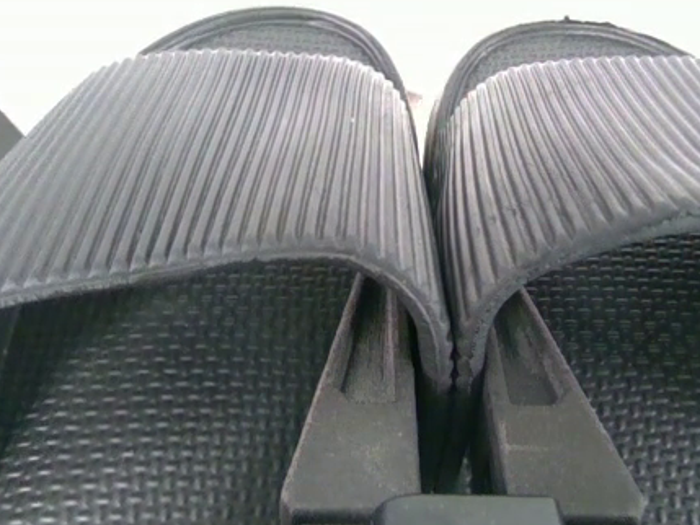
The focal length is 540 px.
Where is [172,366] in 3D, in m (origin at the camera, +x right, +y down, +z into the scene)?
(-0.039, 0.023, 0.120)

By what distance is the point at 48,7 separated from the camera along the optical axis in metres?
0.420

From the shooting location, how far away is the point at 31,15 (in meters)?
0.420

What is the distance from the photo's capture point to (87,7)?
1.379 ft

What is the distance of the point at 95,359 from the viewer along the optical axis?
11.9cm

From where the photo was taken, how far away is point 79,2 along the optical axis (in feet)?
1.379

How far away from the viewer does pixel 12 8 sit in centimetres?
41.9

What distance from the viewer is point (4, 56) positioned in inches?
16.58

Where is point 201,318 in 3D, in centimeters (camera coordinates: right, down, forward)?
(-3.4, 1.3, 12.3)

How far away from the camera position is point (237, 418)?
10.9 cm
